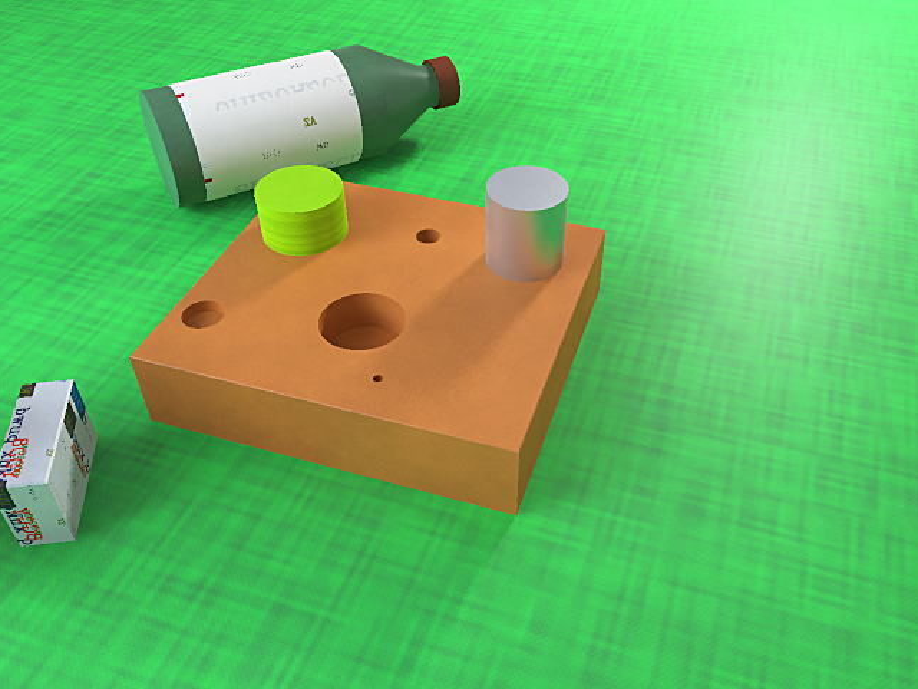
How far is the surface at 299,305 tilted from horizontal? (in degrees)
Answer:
0°.
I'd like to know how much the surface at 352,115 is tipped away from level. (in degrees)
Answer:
72°.
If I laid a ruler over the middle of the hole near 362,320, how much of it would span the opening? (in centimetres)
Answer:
4 cm.
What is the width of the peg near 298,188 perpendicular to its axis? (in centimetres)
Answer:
4 cm.
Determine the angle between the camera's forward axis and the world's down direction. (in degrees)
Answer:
48°.
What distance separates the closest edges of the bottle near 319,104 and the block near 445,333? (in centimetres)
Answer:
3 cm.
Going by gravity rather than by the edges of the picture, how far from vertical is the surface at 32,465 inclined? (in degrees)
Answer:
90°.
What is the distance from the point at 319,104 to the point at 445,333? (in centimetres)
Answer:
19 cm.
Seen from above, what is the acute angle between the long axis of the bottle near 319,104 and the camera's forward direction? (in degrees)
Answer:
63°.
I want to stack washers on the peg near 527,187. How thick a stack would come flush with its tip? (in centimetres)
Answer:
4 cm.
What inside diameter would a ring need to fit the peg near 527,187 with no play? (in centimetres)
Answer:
4 cm.
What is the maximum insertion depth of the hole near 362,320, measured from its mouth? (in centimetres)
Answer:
2 cm.
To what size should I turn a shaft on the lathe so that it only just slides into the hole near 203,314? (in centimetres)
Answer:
2 cm.
